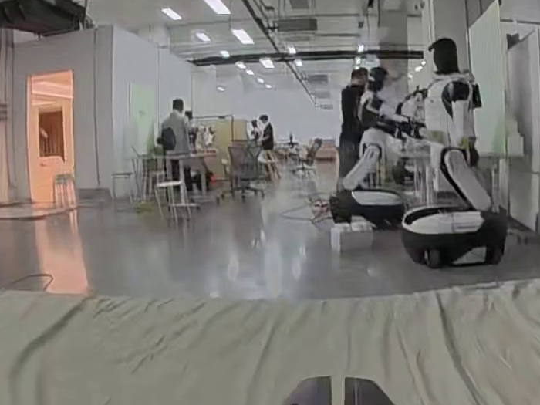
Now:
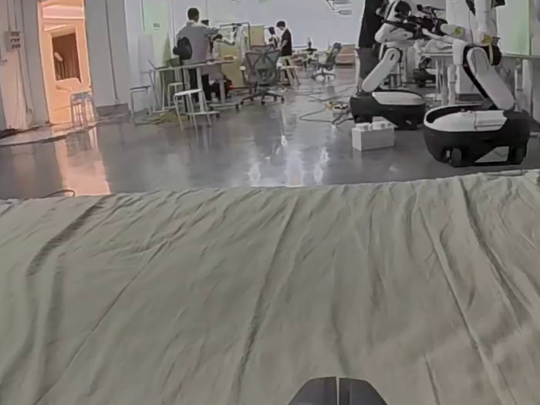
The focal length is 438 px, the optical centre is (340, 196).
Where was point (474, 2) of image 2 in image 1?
[452, 105]
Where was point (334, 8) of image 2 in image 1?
[316, 102]
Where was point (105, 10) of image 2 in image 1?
[93, 92]
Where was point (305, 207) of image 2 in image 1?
[284, 324]
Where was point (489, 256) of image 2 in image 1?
[464, 378]
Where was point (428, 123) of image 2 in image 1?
[406, 224]
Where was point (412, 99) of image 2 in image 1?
[390, 198]
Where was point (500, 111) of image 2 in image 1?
[477, 212]
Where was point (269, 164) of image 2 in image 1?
[248, 261]
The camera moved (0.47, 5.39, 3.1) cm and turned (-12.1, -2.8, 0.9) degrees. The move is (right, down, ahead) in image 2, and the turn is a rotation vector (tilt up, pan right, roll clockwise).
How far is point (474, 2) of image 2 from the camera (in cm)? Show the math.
Same point in image 1: (452, 105)
Lens distortion: too large to triangulate
Depth ≈ 248.4 cm
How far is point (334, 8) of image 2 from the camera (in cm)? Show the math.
Same point in image 1: (316, 102)
Lens distortion: too large to triangulate
Depth ≈ 650.4 cm
